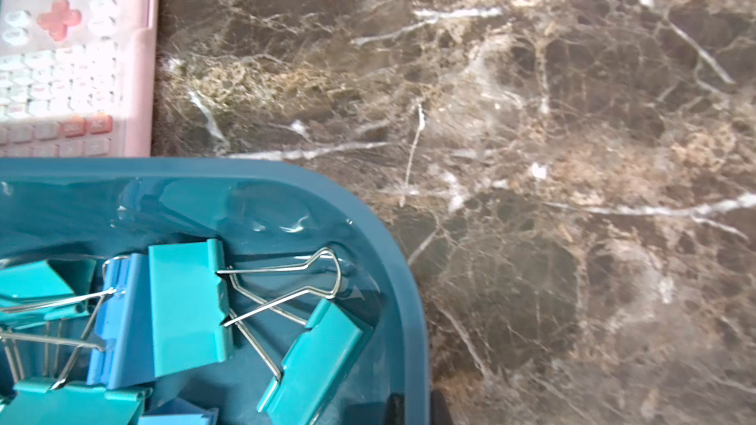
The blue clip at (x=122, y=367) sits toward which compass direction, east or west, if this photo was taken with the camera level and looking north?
west
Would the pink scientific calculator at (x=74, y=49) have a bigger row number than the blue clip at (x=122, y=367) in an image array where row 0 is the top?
no
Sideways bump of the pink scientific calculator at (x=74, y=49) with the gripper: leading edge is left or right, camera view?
left
